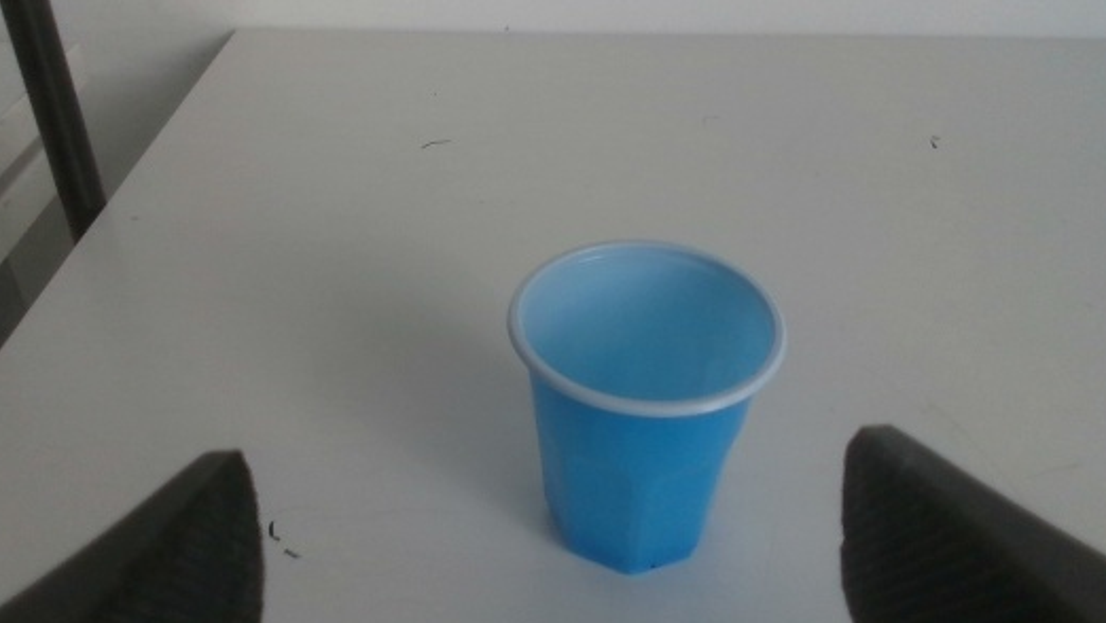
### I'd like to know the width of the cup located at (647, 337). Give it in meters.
0.066 m

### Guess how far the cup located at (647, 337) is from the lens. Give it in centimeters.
30.5 cm

